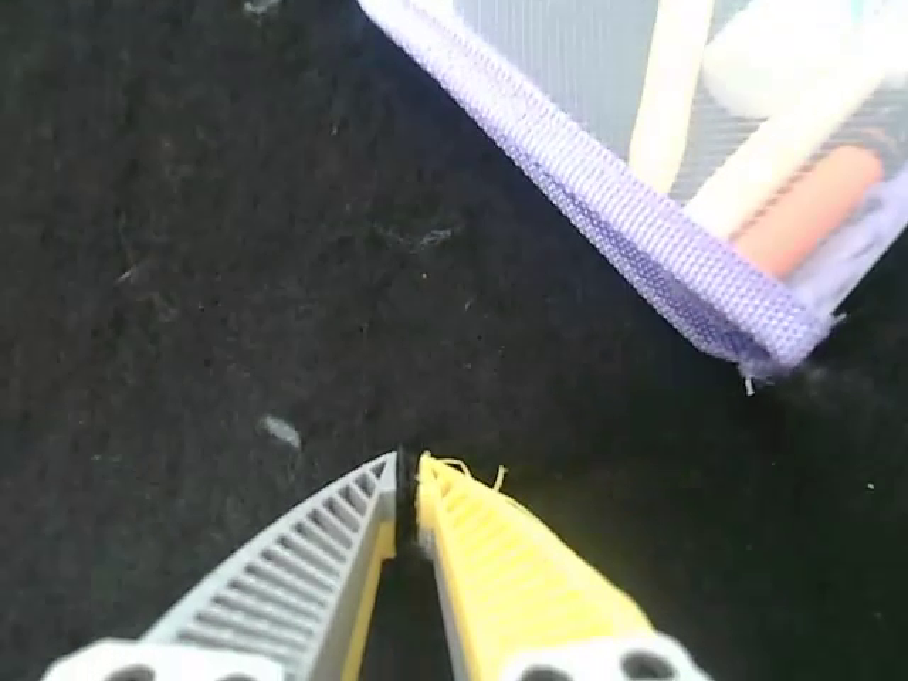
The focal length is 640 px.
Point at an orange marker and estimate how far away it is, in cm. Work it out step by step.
Location: (817, 205)
Endpoints: (792, 187), (833, 230)
Apparent span = sqrt((833 - 792)**2 + (230 - 187)**2) = 59 px
True span ~ 1.3 cm
Depth = focal length * true span / apparent span = 640 * 1.3 / 59 = 14.1 cm
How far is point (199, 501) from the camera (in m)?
0.143
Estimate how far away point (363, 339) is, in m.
0.147
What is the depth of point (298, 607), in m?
0.089
